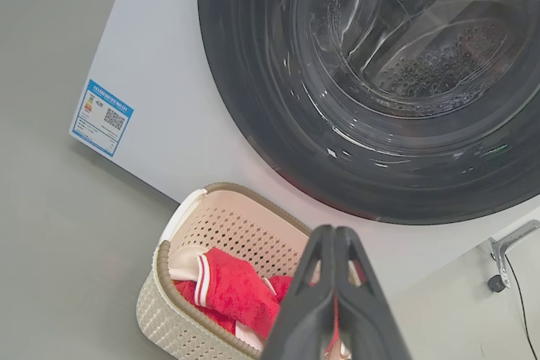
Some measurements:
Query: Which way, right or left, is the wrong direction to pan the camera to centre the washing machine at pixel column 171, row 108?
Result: right
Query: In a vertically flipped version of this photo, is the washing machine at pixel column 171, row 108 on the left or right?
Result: left
